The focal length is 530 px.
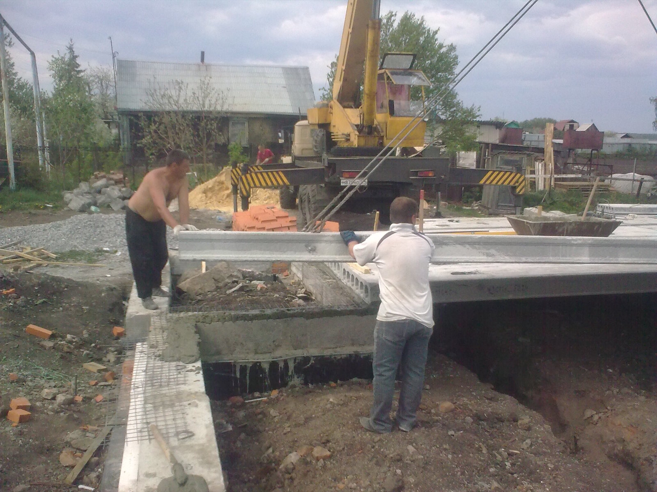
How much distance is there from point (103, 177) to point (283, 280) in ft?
41.1

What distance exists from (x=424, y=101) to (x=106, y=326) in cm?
702

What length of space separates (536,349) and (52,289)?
5300mm

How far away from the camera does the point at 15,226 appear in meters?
12.0

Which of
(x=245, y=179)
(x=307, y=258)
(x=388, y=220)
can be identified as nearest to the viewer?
(x=307, y=258)

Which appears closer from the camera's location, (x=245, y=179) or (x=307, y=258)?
(x=307, y=258)

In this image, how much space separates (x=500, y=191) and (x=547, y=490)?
527 inches

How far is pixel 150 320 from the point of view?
4516 millimetres

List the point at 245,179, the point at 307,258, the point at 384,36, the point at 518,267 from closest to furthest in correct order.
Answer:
the point at 307,258
the point at 518,267
the point at 245,179
the point at 384,36

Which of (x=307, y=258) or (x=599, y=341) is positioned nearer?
(x=307, y=258)

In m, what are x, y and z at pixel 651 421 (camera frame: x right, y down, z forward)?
(2.51, 1.36, 4.08)

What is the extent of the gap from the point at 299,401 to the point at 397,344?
1396 mm

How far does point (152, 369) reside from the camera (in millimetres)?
3703

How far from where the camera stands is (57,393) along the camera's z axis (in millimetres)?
4223

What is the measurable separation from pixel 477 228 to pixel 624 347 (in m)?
2.27

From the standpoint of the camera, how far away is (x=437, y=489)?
9.94 feet

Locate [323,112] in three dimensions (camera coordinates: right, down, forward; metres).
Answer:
(-0.11, -2.76, 10.80)

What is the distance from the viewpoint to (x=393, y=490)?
2.98m

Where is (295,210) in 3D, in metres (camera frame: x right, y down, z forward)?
(-0.93, -0.99, 14.80)

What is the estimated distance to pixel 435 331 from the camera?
6262mm

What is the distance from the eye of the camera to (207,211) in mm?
15367

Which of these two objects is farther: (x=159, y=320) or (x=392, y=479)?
(x=159, y=320)

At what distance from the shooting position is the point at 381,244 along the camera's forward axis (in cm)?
325
